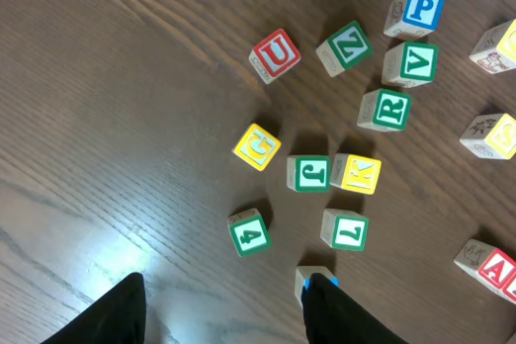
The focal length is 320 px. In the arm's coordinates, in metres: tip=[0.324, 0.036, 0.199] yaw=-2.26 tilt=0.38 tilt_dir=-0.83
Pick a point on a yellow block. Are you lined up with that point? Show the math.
Yellow block: at (256, 148)
Spot straight below the gripper: (209, 196)
Offset right in the image ~ 0.038 m
Offset up in the image ~ 0.045 m
Image right, in the arm's axes = (cos(yaw), sin(yaw)) = (cos(-2.26), sin(-2.26)) = (-0.636, -0.772)
Image up, in the arm's axes = (-sin(yaw), cos(yaw)) = (0.772, -0.636)
Move = offset right * image right + offset up * image up = 0.038 * (-0.636, -0.772) + 0.045 * (0.772, -0.636) = (0.011, -0.058) m
Target = tip + move = (0.324, 0.036) + (0.011, -0.058) = (0.335, -0.022) m
Distance to move = sqrt(0.011**2 + (-0.058)**2) = 0.059 m
Lined up (within 0.02 m)? 0.059 >= 0.02, so no
